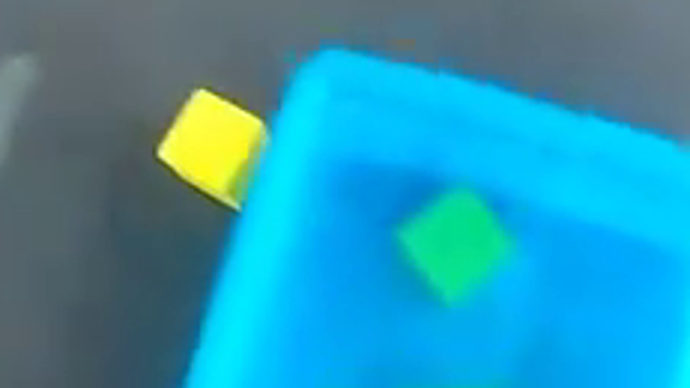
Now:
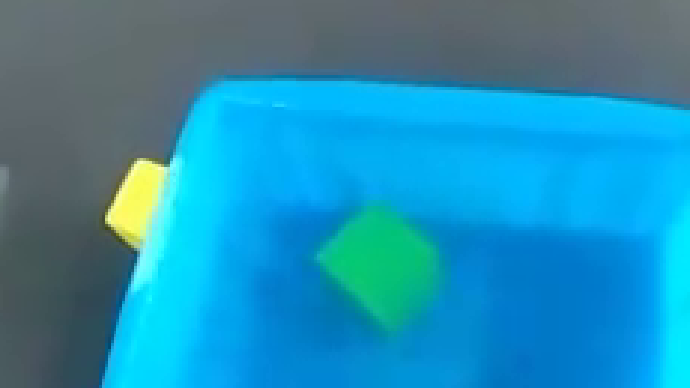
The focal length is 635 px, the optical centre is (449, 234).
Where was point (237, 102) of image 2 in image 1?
[339, 83]
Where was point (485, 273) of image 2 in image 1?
[541, 261]
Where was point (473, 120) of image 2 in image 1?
[586, 151]
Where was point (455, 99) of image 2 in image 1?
[573, 127]
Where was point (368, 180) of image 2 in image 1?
[452, 161]
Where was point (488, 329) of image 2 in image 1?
[537, 316]
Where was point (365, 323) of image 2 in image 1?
[424, 294]
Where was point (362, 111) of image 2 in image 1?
[480, 118]
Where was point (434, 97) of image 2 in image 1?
[554, 119]
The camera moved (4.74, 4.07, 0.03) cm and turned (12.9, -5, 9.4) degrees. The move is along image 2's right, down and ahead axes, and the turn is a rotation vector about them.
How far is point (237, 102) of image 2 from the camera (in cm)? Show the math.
Match in image 1: (339, 83)
Lens distortion: too large to triangulate
Estimated depth ≈ 18.5 cm
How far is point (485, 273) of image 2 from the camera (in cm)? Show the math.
Match in image 1: (541, 261)
Lens distortion: small
With the camera's turn undone = (541, 261) rotated by (-12.9, 5, -9.4) degrees = (618, 388)
Disparity in x = 618 − 485 = 133 px
Pixels from centre = 618 − 449 = 169 px
Depth = (focal length × move right − pixels from centre × move ahead) ÷ disparity = (635 × 4.74 − 169 × 0.03) ÷ 133 = (3009.9 − 5.07) ÷ 133 = 3004.83 ÷ 133 = 22.6 cm
